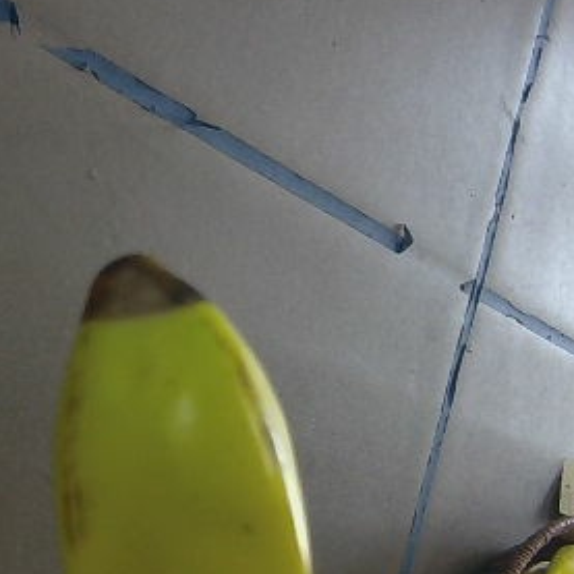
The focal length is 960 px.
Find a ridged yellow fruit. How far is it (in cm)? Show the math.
Pixel: (179, 494)
Opposite edges: (60, 528), (301, 501)
Apparent size = √((301 − 60)² + (528 − 501)²) = 243 px
True size ≈ 4.1 cm
Depth = focal length × true size / apparent size = 960 × 4.1 / 243 = 16.2 cm
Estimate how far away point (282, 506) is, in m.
0.16
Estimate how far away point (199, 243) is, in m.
0.44
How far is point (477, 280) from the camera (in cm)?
60.8
